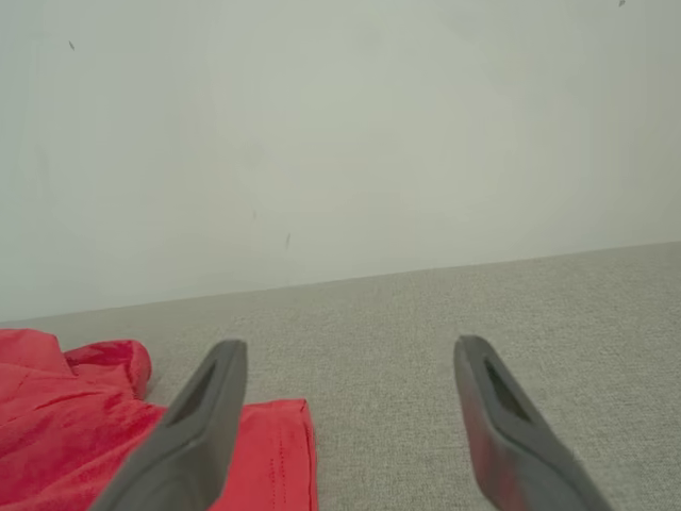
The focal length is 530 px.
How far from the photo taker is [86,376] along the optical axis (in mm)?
307

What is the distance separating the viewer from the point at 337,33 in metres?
0.575

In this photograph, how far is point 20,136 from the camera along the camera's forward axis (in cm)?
64.4

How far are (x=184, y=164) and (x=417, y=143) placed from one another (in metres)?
0.268

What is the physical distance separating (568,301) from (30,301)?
67.6 centimetres

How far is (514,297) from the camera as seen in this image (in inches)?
15.16

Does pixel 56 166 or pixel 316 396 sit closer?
pixel 316 396

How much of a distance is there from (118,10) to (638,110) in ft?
1.827

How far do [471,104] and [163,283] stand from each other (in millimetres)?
431

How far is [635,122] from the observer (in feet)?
1.848

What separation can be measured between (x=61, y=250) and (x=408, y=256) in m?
0.439

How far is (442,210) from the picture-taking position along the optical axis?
61.5 centimetres

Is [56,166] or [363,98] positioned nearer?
[363,98]

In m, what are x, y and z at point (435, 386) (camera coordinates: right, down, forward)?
(0.056, 0.076, 0.292)

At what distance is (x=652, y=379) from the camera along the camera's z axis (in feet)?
0.879

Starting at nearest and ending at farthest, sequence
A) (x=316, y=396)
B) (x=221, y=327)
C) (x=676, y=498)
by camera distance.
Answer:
(x=676, y=498), (x=316, y=396), (x=221, y=327)

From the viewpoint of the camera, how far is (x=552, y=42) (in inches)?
21.76

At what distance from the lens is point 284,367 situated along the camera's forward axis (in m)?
0.337

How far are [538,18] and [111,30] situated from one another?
17.45 inches

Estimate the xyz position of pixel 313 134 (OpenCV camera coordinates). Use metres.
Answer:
(-0.028, -0.132, 0.606)

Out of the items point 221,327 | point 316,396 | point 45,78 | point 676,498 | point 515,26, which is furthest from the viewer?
point 45,78

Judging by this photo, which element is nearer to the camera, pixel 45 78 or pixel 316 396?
pixel 316 396

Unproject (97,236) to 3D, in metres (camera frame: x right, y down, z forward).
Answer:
(-0.301, -0.021, 0.673)
